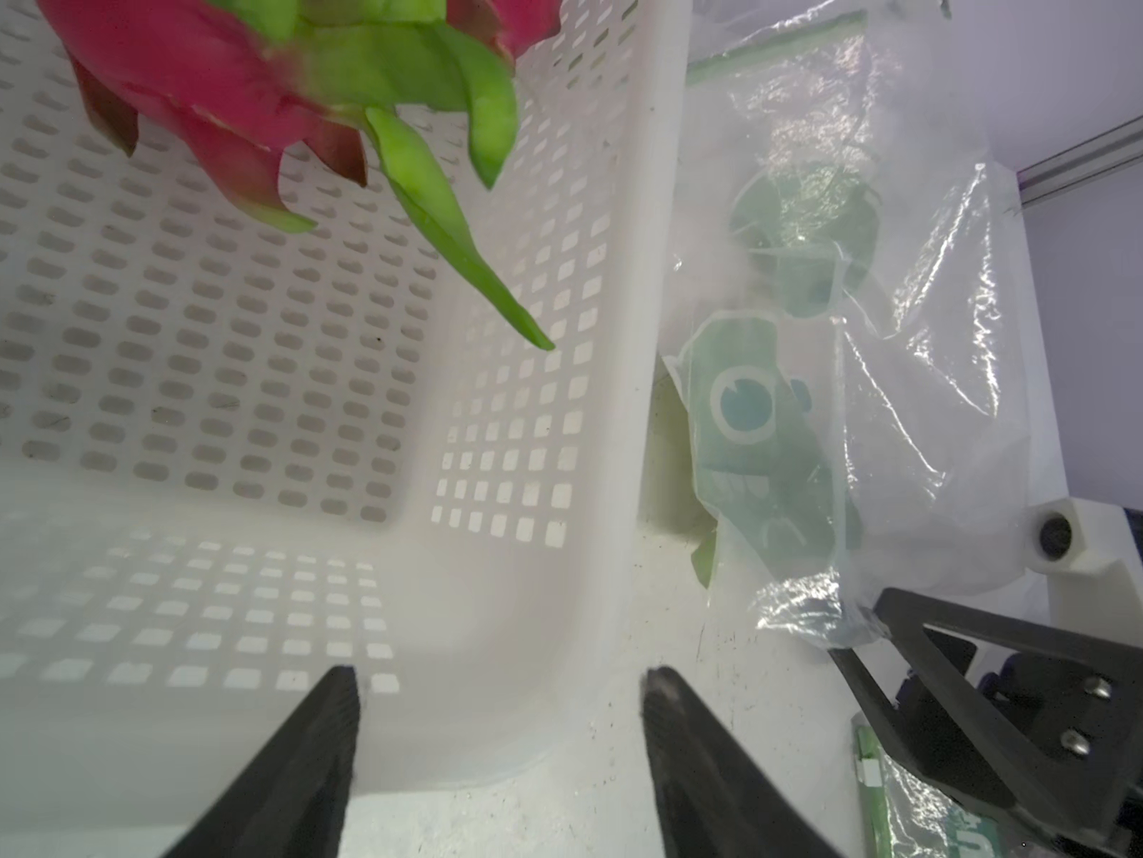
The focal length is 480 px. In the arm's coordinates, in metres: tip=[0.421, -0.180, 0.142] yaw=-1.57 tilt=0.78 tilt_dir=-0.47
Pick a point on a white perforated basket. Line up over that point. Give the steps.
White perforated basket: at (211, 457)
Spot straight below the gripper: (391, 608)
Offset right in the picture ≈ -0.071 m
Offset up in the picture ≈ 0.055 m
Picture right, in the arm's axes = (cos(yaw), sin(yaw)) = (cos(-1.57), sin(-1.57)) = (0.001, -1.000)
Picture up, in the arm's axes = (-sin(yaw), cos(yaw)) = (1.000, 0.001)
Move = offset right × picture right + offset up × picture up = -0.071 × (0.001, -1.000) + 0.055 × (1.000, 0.001) = (0.055, 0.071) m
Target = tip + move = (0.421, -0.180) + (0.055, 0.071) = (0.476, -0.109) m
Length of the move = √(0.055² + 0.071²) = 0.090 m
Lined up already (within 0.02 m)? 0.090 ≥ 0.02, so no
